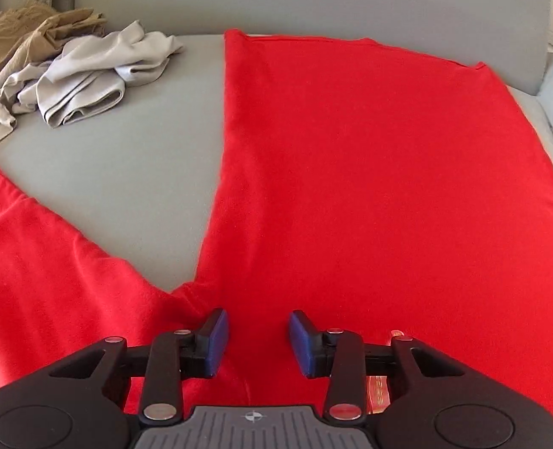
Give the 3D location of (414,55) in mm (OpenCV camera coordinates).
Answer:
(188, -229, 352)

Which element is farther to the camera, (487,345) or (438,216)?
(438,216)

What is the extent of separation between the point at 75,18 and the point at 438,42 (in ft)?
1.759

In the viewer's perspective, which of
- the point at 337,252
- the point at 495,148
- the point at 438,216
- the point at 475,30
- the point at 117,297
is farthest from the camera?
the point at 475,30

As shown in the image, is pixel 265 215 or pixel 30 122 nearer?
pixel 265 215

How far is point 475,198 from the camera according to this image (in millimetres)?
219

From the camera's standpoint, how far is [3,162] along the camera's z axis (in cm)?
24.0

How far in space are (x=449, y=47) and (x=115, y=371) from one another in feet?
1.728

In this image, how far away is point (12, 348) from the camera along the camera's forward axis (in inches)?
4.64

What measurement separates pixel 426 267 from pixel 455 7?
0.424m

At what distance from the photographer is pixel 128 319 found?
0.135m

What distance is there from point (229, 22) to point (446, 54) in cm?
32.9

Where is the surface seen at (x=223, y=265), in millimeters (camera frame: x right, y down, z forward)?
(-29, 22, 170)

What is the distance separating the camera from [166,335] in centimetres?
9.4

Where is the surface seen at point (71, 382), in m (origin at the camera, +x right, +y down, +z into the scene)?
(-0.050, 0.039, 0.058)

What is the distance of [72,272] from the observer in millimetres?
161

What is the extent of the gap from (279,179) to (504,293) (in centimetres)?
17.5

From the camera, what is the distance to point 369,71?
316 millimetres

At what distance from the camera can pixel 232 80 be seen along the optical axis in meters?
0.288

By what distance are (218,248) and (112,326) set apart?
0.073 metres

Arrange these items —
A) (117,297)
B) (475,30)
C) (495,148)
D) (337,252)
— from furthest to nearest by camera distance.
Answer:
(475,30) → (495,148) → (337,252) → (117,297)

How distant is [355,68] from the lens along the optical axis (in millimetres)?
319

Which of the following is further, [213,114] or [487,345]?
[213,114]
